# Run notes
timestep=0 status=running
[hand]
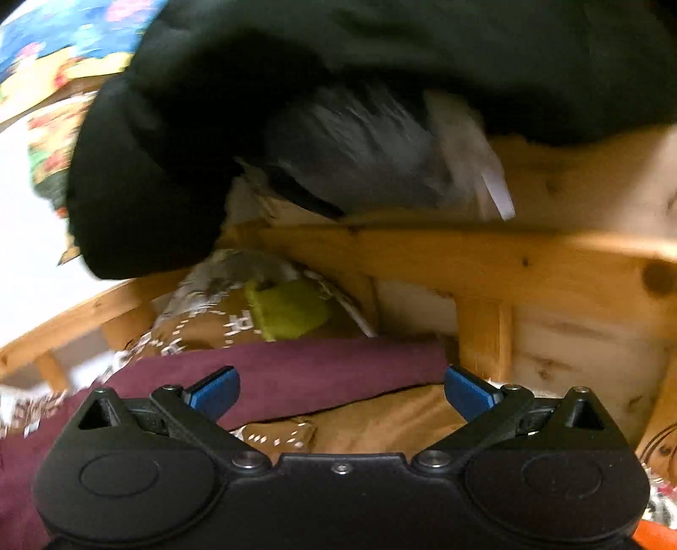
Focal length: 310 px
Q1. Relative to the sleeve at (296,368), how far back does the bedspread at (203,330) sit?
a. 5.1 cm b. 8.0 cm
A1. a

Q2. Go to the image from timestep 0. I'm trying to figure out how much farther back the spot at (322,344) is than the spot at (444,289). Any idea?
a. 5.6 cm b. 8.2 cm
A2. a

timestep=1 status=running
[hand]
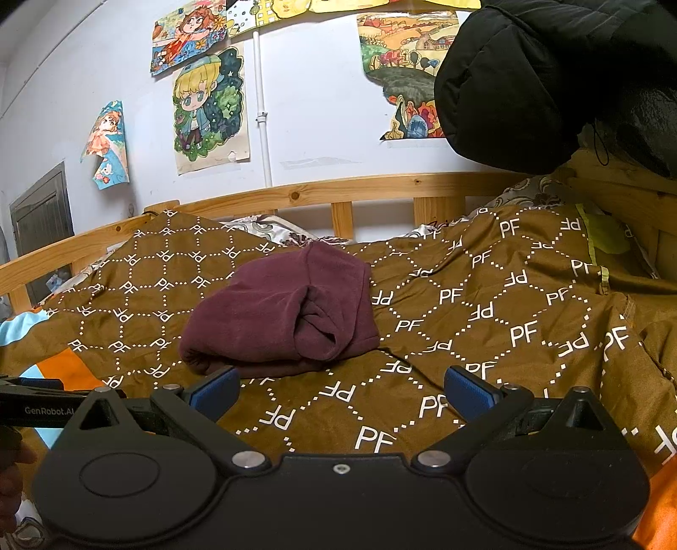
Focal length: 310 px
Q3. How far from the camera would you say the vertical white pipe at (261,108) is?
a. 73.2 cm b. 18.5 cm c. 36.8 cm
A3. a

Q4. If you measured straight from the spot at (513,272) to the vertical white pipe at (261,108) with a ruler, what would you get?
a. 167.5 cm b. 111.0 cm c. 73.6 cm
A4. c

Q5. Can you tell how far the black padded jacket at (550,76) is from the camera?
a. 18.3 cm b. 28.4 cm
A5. b

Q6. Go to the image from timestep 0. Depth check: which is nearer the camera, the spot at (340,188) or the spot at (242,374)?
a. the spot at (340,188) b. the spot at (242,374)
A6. a

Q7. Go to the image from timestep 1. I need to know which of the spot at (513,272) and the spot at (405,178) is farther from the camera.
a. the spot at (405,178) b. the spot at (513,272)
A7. a

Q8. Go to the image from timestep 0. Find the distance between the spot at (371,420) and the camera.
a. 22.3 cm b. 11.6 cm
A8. a

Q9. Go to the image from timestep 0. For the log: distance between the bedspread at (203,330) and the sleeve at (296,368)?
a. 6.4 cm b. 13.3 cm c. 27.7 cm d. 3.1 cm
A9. b

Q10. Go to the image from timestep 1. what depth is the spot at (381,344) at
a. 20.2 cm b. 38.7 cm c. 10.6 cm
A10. b

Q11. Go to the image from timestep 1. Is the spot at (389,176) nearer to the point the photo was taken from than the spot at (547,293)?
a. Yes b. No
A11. b

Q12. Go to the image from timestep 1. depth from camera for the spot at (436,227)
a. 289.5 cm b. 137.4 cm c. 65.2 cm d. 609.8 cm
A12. c

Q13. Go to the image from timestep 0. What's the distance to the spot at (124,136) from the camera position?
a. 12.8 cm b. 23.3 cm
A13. b

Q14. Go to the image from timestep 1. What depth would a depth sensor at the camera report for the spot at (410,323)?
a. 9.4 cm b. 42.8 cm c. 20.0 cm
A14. b

